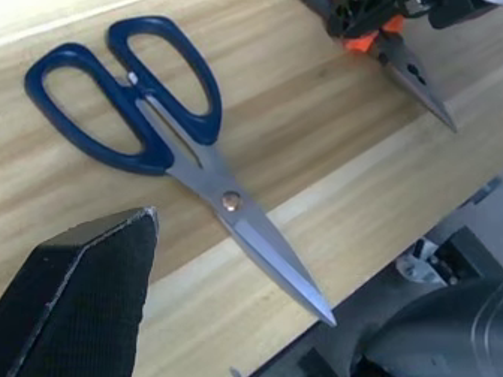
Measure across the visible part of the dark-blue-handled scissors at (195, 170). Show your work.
Actual size ~ 15.2 cm
Endpoints: (119, 80), (323, 321)
Apparent size = sqrt((323 - 119)**2 + (321 - 80)**2) = 316 px
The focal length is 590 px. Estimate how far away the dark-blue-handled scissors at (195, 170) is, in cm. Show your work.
Distance = focal length * actual size / apparent size = 590 * 15.2 / 316 = 28.4 cm
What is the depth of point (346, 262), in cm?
28.9
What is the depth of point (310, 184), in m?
0.308
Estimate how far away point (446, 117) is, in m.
0.350
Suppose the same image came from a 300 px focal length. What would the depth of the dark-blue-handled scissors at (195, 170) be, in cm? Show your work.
Distance = focal length * actual size / apparent size = 300 * 15.2 / 316 = 14.4 cm
